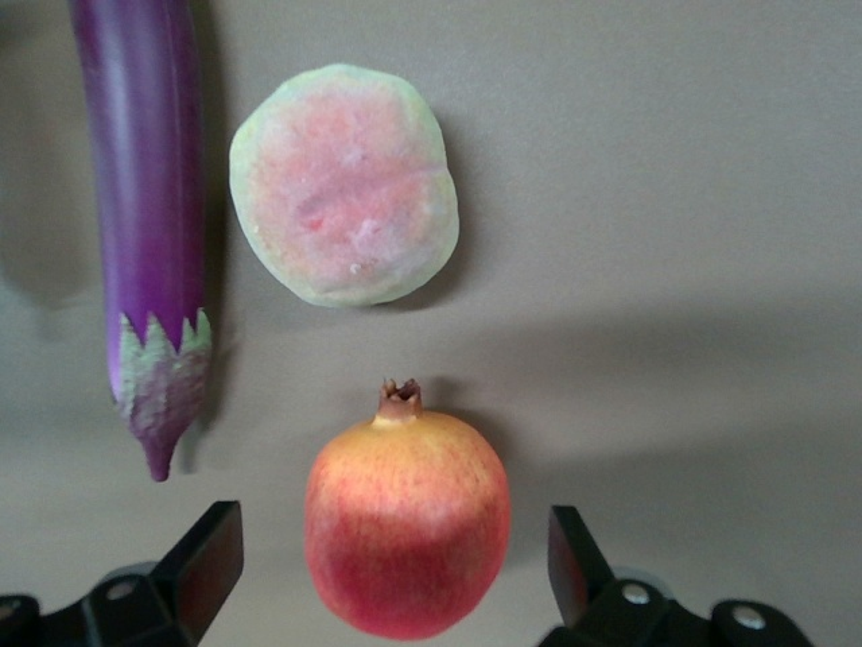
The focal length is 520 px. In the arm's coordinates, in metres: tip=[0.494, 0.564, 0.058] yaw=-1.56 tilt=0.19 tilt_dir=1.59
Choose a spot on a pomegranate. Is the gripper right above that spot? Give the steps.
Pomegranate: at (407, 523)
Where the gripper would land: (400, 515)
Gap right in the image: about 0.003 m
Gap up in the image: about 0.000 m
Image right, in the arm's axes = (cos(yaw), sin(yaw)) = (cos(-1.56), sin(-1.56)) = (0.011, -1.000)
Image up, in the arm's axes = (-sin(yaw), cos(yaw)) = (1.000, 0.011)
Move = gap right * image right + gap up * image up = 0.003 * (0.011, -1.000) + 0.000 * (1.000, 0.011) = (0.000, -0.003) m
New position = tip + move = (0.494, 0.564) + (0.000, -0.003) = (0.494, 0.561) m
Distance to move = sqrt(0.000^2 + (-0.003)^2) = 0.003 m
Lined up (within 0.02 m)? 0.003 < 0.02, so yes
